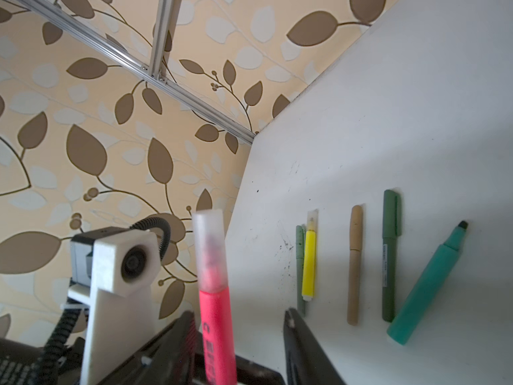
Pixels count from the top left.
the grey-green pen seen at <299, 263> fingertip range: 290 mm
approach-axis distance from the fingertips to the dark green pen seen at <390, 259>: 130 mm
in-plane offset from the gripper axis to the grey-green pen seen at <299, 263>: 99 mm right, 165 mm down
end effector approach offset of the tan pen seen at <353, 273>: 148 mm
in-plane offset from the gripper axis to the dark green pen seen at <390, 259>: 167 mm right, 80 mm down
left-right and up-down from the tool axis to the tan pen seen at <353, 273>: 144 mm right, 118 mm down
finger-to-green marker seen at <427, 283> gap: 210 mm
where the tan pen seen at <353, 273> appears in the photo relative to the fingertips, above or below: above
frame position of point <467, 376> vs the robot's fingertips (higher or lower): lower
